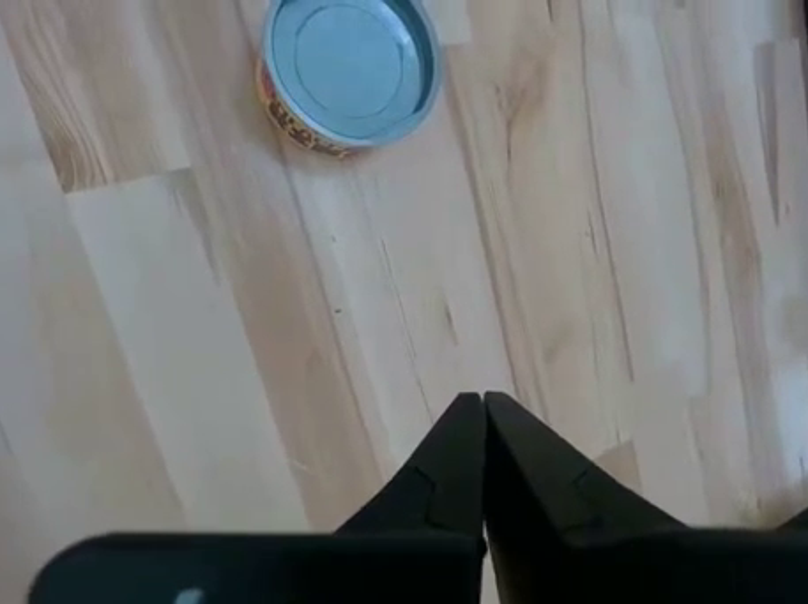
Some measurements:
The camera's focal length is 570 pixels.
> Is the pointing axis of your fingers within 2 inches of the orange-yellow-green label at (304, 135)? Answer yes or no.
No.
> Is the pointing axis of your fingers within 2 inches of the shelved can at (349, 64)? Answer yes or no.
No.
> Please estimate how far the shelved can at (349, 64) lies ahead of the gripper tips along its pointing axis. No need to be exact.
5 inches.
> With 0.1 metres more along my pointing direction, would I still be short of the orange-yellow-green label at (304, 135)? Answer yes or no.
Yes.
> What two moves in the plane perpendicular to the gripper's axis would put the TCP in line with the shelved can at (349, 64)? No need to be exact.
Left by 2 inches, up by 3 inches.
